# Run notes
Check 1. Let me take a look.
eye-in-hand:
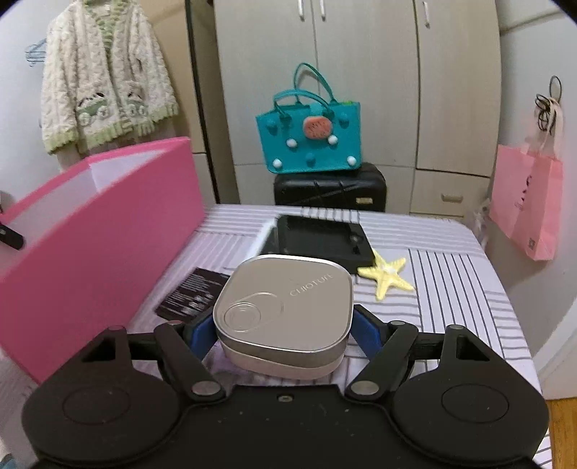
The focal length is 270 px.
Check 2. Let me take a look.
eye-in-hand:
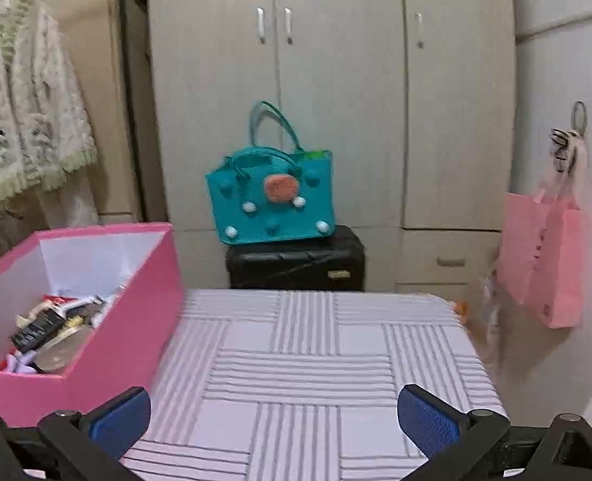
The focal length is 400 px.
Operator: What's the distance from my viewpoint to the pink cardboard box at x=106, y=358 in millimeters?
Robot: 266 mm
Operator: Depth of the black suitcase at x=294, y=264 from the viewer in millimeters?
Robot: 999 mm
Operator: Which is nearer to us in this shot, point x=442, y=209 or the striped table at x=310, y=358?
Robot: the striped table at x=310, y=358
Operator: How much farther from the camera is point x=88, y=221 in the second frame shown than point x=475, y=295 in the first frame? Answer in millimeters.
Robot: 1060 mm
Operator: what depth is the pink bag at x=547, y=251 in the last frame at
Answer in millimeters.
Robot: 789 mm
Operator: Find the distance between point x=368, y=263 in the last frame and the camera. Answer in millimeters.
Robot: 1254 mm
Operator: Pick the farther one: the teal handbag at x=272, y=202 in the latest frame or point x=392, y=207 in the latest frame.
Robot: point x=392, y=207 in the latest frame
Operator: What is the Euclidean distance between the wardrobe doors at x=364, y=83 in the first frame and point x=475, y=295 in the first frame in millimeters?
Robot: 839 mm
